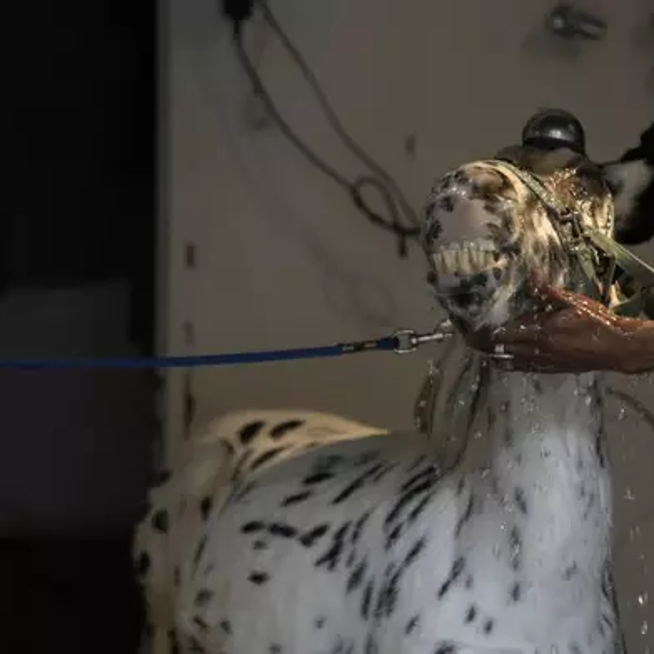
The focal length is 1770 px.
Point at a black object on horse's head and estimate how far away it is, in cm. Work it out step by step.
Pixel: (554, 130)
Edges: (524, 127), (584, 137)
Span in the image = √((584 - 524)² + (137 - 127)²) = 61 px
Physical span ≈ 6.7 cm
Depth = focal length × physical span / span in the image = 1770 × 6.7 / 61 = 194.4 cm
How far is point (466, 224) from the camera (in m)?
1.734
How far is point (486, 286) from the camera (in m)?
1.737
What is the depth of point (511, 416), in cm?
188.7
